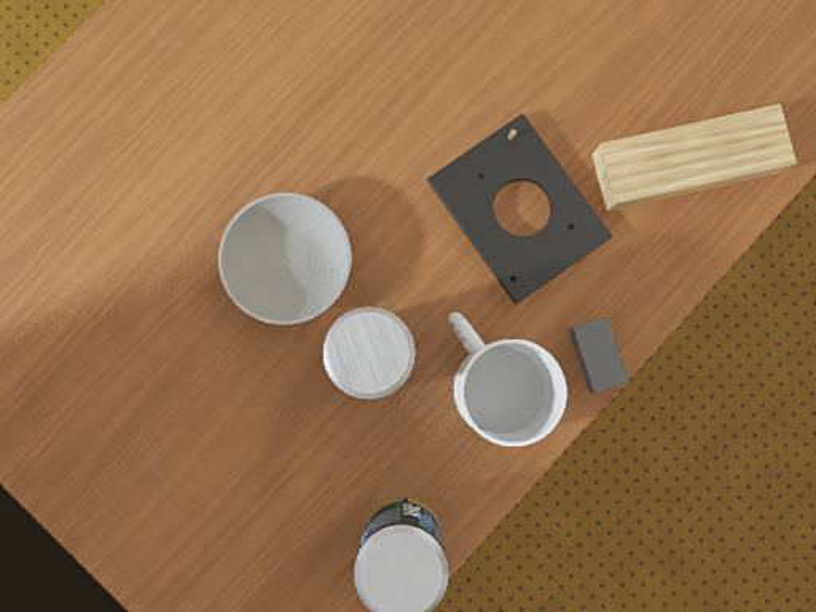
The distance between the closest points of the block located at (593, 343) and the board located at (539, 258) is 4.3 cm.
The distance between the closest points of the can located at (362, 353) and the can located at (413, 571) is 9.0 cm.
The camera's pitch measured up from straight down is 5°.
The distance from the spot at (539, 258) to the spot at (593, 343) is 8.6 cm.
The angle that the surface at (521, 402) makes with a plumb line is 90°.
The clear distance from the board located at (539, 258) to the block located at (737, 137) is 1.2 cm.
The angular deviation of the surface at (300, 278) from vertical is 90°.
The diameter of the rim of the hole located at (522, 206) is 5.1 cm.
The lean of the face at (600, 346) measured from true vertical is 90°.
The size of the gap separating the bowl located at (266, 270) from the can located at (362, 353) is 2.3 cm.
